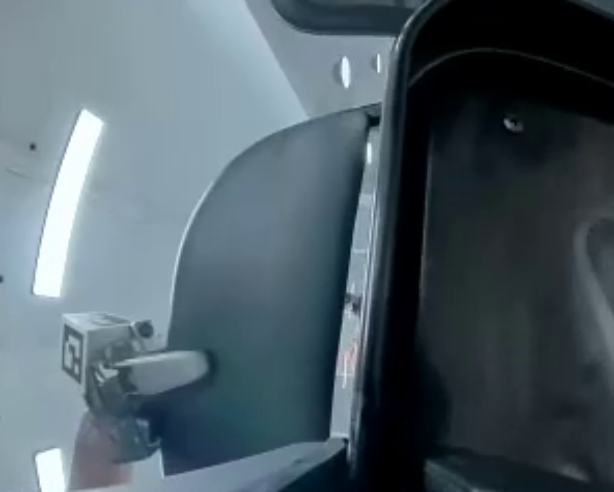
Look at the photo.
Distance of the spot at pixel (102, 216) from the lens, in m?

It's about 2.833 meters away.

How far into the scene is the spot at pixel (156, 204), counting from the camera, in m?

I'd say 3.427 meters.

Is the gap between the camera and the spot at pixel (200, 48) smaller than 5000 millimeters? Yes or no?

Yes

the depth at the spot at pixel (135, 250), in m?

I'd estimate 3.233 meters.

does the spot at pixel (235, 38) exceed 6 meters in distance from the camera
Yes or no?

No

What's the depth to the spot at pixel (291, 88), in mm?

The spot at pixel (291, 88) sits about 3143 millimeters away.

